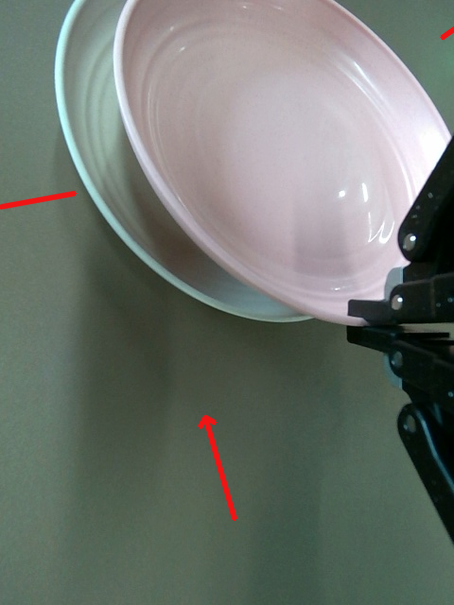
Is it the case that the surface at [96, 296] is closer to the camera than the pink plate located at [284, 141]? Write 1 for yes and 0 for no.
1

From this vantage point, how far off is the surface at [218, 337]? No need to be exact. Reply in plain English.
The range from the camera to the surface at [218, 337] is 18cm.

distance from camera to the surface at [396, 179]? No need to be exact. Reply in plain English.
The camera is separated from the surface at [396, 179] by 20cm.

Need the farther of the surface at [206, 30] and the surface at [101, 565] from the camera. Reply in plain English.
Between the surface at [101, 565] and the surface at [206, 30], the one that lies farther from the camera is the surface at [206, 30].

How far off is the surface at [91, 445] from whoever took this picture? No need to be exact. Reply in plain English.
In camera coordinates, the surface at [91, 445] has a depth of 14cm.

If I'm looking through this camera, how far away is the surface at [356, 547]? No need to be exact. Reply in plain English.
Measured from the camera, the surface at [356, 547] is 20cm away.

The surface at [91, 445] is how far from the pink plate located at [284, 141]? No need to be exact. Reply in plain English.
Going straight from the pink plate located at [284, 141] to the surface at [91, 445] covers 16cm.

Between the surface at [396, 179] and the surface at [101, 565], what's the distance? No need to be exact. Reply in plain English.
The straight-line distance between the surface at [396, 179] and the surface at [101, 565] is 23cm.

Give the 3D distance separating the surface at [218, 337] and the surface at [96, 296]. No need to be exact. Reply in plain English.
The estimated distance from the surface at [96, 296] to the surface at [218, 337] is 6cm.

